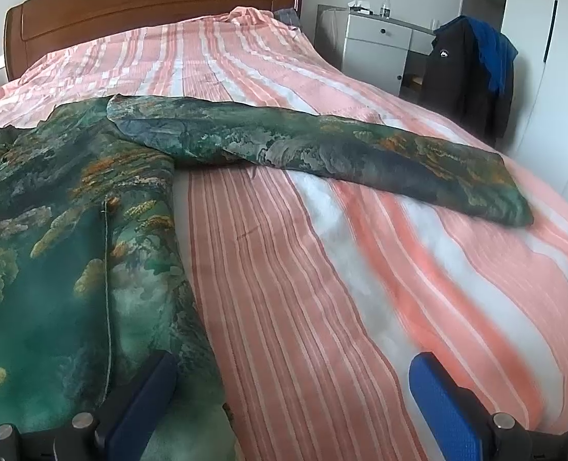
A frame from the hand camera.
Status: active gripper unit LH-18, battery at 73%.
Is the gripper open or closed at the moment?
The gripper is open, with its two fingers spread wide apart.
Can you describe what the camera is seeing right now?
A dark green patterned garment with one long sleeve stretched out is lying on a bed with pink and white striped bedding. Behind it are a brown headboard, a white cabinet with drawers, and some dark and blue clothing hanging at the right. Two gripper fingers show at the bottom corners of the view.
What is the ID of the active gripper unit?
The active gripper unit is LH-18.
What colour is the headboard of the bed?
Brown
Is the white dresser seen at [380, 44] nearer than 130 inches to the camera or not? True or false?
true
